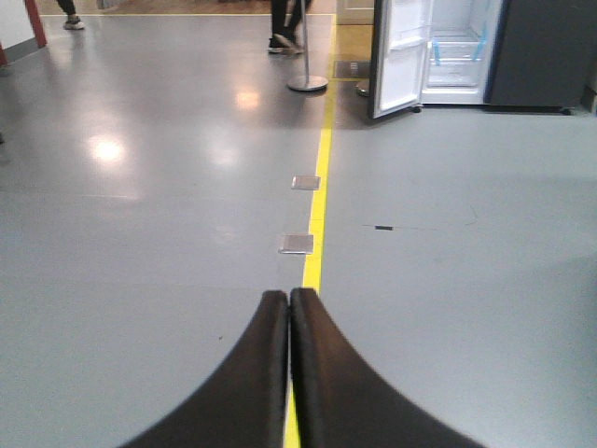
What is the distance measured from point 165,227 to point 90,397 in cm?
73.2

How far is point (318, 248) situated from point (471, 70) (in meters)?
1.671

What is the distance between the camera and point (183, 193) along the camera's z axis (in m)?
1.969

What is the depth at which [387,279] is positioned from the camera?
1.462 metres

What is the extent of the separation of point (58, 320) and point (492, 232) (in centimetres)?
144.8

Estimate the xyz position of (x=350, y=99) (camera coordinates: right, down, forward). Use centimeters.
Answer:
(39.5, -65.9, 289.5)

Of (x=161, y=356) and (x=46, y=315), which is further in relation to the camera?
(x=46, y=315)

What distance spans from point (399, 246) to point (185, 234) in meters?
0.776

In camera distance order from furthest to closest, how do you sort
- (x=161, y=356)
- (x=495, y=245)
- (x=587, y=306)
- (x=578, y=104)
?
(x=578, y=104) > (x=495, y=245) > (x=587, y=306) > (x=161, y=356)

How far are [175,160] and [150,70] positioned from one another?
1703mm

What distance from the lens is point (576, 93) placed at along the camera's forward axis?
8.266 feet

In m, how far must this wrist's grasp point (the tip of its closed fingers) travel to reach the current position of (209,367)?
1.159

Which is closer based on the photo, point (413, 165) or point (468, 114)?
point (413, 165)

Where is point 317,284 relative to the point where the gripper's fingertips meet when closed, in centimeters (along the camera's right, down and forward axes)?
(9.5, 22.2, 133.5)

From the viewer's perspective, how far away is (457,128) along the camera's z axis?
8.037 ft

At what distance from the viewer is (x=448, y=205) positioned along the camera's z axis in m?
1.811

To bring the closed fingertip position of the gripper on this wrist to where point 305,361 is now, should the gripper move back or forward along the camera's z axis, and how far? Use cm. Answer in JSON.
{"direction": "back", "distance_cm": 3.7}

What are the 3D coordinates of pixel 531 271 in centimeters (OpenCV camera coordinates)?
(77.2, 21.1, 147.3)

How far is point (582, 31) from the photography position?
2.355 m

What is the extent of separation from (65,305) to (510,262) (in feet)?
4.616

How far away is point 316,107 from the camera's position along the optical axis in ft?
9.199

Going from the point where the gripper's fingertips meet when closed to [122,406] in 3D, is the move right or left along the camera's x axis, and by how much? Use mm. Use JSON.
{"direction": "left", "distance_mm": 393}

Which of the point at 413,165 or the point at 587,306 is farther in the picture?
the point at 413,165

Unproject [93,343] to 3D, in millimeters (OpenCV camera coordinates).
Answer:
(-532, 381, 1280)

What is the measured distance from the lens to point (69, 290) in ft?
4.819

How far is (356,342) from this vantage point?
4.109ft

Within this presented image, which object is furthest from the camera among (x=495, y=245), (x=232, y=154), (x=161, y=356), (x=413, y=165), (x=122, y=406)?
(x=232, y=154)
